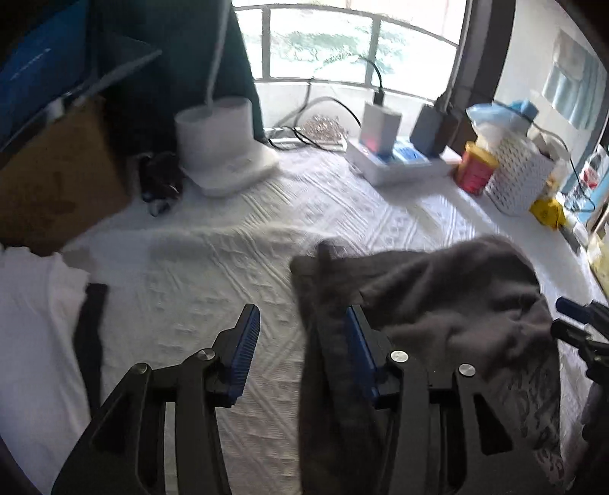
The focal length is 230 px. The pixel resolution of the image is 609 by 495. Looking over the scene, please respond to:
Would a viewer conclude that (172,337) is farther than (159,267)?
No

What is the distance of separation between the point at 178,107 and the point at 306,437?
308 millimetres

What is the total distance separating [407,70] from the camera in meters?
1.299

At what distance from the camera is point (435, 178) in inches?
10.83

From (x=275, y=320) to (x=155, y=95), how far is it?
254mm

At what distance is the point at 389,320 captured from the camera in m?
0.138

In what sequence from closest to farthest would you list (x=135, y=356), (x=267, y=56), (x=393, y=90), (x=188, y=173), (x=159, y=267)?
(x=135, y=356)
(x=159, y=267)
(x=188, y=173)
(x=267, y=56)
(x=393, y=90)

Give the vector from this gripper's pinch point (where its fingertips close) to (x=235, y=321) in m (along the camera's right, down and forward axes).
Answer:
(-0.044, 0.011, 0.014)

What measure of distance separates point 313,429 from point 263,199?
188mm

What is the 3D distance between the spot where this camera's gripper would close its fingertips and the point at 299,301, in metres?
0.026

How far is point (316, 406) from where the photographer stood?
0.112m

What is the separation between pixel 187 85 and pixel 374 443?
1.073ft

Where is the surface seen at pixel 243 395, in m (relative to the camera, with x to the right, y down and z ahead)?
(-0.035, 0.085, 0.117)

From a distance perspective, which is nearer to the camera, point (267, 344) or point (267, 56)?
point (267, 344)

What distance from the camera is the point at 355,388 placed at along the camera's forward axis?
4.35 inches

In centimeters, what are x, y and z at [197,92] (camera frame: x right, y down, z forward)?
(-11.1, -16.7, 18.8)

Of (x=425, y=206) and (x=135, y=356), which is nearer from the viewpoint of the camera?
(x=135, y=356)

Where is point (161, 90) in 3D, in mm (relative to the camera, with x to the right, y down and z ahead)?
(-148, -170, 170)

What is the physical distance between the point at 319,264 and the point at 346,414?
102 mm

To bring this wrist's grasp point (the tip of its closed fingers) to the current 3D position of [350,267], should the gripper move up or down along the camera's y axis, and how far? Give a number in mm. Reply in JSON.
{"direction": "up", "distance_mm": 24}

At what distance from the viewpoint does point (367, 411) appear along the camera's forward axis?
101 millimetres

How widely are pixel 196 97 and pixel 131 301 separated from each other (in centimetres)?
20.8

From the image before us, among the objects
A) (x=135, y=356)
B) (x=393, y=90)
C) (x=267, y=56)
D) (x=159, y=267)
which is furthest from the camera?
(x=393, y=90)

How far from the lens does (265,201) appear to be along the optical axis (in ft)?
0.692

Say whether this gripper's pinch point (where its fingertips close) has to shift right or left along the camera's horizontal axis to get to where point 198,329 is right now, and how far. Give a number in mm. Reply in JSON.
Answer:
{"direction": "left", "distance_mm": 69}

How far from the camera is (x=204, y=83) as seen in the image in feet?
0.596

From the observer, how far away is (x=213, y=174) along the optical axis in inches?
8.43
